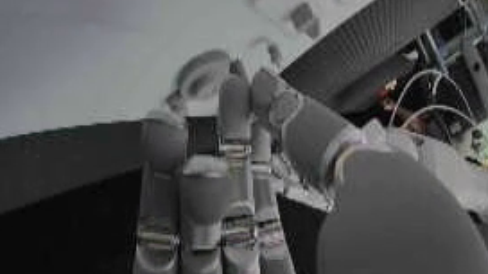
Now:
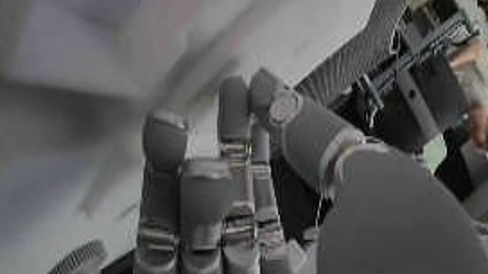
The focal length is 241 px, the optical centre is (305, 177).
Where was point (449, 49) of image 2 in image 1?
out of view
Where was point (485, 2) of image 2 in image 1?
out of view
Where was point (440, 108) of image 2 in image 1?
out of view
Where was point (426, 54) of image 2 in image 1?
out of view
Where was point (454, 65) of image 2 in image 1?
out of view
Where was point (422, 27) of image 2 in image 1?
out of view
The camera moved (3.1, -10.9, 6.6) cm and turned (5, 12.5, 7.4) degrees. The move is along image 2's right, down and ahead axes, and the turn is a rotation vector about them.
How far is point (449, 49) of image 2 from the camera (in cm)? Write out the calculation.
In image 1: out of view, so can't triangulate
Depth by eye ≈ 129.1 cm
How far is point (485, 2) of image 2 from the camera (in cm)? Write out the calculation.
In image 1: out of view, so can't triangulate
Depth by eye ≈ 184.0 cm
